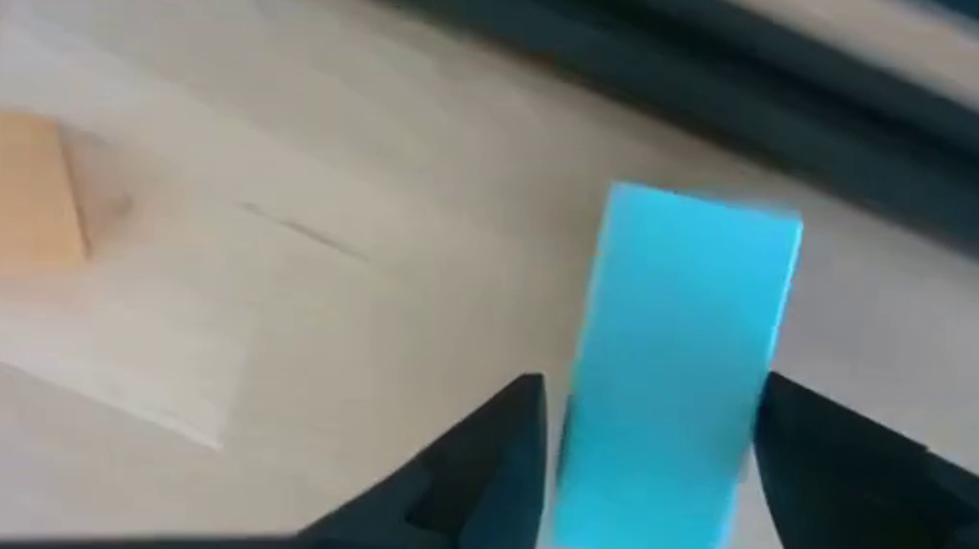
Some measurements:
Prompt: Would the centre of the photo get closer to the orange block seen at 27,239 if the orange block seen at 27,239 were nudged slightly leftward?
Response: no

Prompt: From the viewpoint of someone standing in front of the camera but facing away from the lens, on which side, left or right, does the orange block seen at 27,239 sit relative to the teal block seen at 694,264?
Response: left

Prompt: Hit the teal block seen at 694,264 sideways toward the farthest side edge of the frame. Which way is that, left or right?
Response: left

